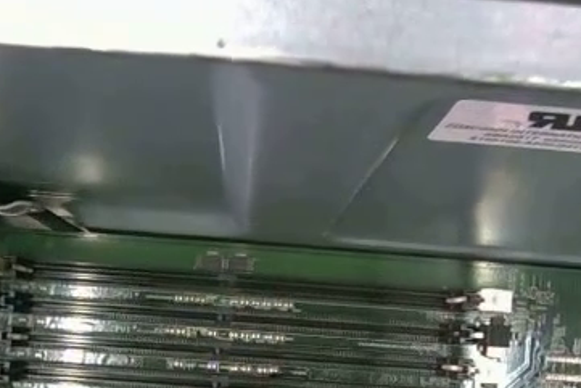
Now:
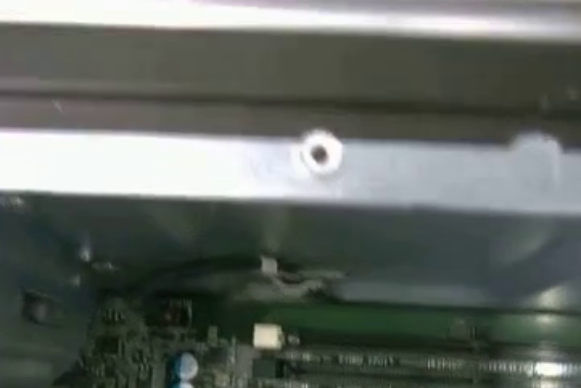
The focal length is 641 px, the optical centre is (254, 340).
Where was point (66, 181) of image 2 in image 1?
out of view
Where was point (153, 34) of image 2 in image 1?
out of view
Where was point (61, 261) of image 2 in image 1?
out of view
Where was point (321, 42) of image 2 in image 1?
out of view
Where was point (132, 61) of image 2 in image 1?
out of view
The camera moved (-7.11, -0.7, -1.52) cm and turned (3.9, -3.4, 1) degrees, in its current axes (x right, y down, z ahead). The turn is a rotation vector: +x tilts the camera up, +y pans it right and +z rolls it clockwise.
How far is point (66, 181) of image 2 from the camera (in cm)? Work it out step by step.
Match in image 1: out of view, so can't triangulate
Estimated depth ≈ 6.9 cm
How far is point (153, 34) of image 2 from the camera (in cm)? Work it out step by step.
Match in image 1: out of view, so can't triangulate
Estimated depth ≈ 6.8 cm
